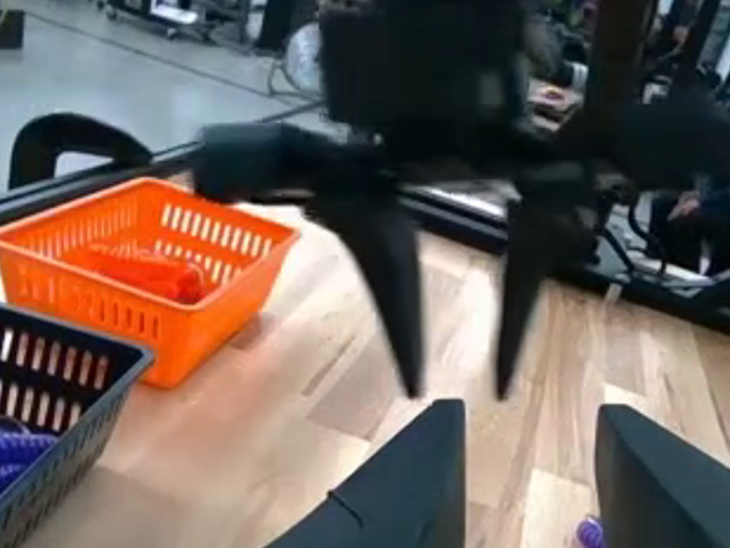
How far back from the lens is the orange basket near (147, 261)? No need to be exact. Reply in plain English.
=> The camera's distance to the orange basket near (147, 261) comes out to 490 millimetres.
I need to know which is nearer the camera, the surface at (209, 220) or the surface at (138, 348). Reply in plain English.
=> Of the surface at (138, 348) and the surface at (209, 220), the one nearer the lens is the surface at (138, 348).
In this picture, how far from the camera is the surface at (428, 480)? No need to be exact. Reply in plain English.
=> Relative to the camera, the surface at (428, 480) sits at a depth of 78 millimetres.
